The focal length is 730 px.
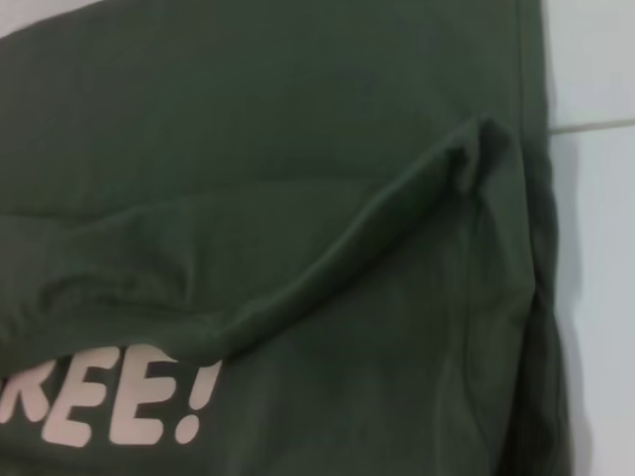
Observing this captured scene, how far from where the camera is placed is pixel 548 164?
1.090 feet

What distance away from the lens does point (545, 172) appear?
13.00 inches

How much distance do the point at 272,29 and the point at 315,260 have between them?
7.58 inches

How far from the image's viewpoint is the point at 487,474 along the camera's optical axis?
271 mm

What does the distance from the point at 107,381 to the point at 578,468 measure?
0.764 feet

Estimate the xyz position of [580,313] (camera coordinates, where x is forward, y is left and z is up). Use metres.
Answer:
(0.292, -0.106, -0.031)

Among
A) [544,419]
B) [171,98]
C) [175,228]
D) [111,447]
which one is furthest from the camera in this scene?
[171,98]

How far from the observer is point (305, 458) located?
0.31 meters

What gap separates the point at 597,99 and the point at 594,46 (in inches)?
1.35

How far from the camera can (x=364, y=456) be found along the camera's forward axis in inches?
11.66

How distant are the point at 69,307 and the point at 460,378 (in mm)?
234

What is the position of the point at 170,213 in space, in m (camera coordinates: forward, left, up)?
(0.424, 0.084, 0.014)

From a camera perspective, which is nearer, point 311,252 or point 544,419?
point 544,419

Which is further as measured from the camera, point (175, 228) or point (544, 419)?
point (175, 228)

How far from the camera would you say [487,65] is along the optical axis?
38.2 cm

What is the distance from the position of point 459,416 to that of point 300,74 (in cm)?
24.1

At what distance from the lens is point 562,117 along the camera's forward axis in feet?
1.13

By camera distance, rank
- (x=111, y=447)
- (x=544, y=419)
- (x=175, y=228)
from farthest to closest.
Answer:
(x=175, y=228) > (x=111, y=447) > (x=544, y=419)

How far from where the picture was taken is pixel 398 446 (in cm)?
29.1

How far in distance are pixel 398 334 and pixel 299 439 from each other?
0.06 meters

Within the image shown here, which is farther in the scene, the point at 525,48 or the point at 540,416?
the point at 525,48

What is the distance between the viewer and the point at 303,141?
412mm

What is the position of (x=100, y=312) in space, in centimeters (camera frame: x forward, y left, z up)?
(40.5, 11.8, -4.1)
